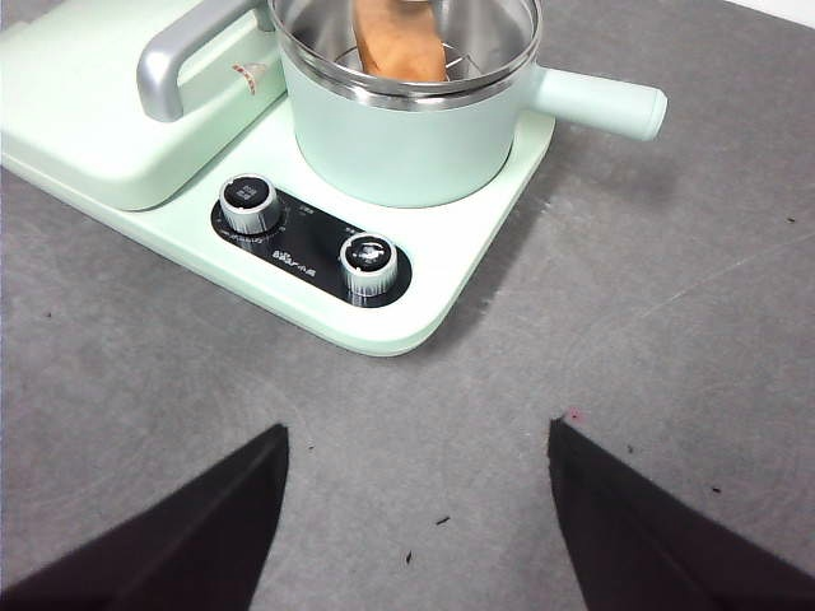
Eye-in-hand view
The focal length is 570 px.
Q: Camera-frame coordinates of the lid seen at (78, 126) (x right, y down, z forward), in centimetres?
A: [-20.4, -10.6, 34.6]
